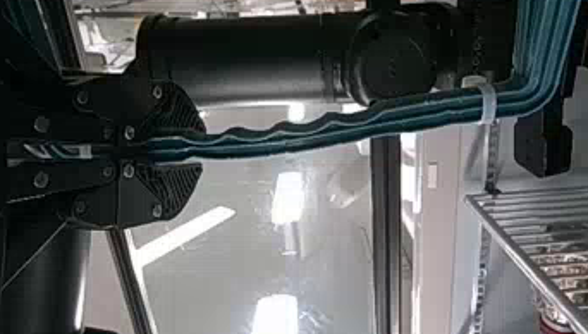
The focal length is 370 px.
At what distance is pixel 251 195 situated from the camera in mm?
583

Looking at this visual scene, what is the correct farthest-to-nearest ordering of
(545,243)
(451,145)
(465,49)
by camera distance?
(451,145) > (545,243) > (465,49)

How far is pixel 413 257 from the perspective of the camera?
0.536m

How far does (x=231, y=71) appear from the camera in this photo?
30.3 centimetres

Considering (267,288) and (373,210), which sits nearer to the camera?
(373,210)

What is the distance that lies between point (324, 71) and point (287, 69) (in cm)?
2.9

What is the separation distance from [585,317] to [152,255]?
587 mm

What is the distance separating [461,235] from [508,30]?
30.9 centimetres

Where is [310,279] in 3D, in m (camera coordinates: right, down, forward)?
(0.028, 0.186, 0.625)

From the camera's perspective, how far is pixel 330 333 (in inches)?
26.03

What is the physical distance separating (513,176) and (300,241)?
0.325 metres

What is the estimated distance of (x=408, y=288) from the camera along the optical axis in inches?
21.98

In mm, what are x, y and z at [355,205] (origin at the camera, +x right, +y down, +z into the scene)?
(94, 59, 567)

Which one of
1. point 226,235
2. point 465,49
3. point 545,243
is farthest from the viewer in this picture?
point 226,235

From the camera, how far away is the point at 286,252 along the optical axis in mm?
611

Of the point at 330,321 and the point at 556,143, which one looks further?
the point at 330,321

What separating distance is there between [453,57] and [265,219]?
1.275 ft

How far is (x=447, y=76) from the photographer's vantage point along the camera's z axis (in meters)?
0.300

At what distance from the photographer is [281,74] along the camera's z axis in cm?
30.1

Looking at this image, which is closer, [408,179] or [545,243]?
[545,243]

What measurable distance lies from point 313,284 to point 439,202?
0.259m

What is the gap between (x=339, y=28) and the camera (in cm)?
28.5

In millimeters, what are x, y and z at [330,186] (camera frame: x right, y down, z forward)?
(56, 29, 559)
